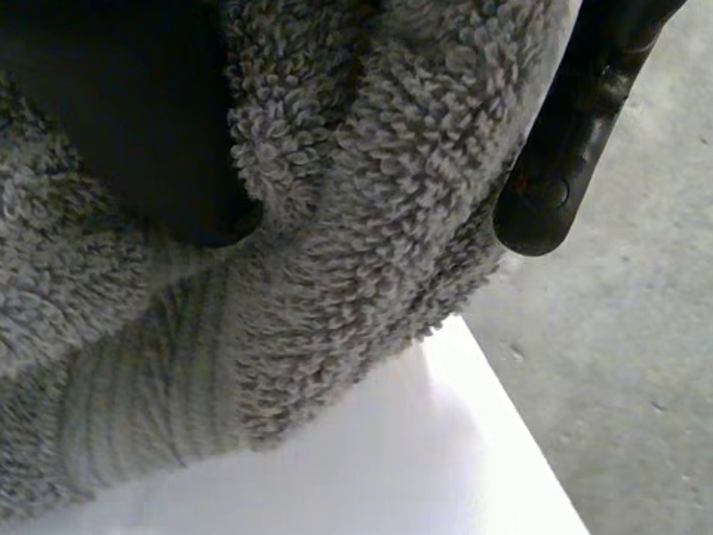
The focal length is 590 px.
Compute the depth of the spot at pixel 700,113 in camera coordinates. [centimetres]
Somewhere near 49.9 centimetres.
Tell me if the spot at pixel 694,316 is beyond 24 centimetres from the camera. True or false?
True
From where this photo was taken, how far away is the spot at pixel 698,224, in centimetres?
About 53.5 centimetres from the camera.
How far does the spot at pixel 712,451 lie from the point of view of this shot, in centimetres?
Somewhere near 62.4 centimetres.
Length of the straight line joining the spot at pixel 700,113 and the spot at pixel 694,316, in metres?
About 0.196 metres, straight-line.
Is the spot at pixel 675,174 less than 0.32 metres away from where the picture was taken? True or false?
False
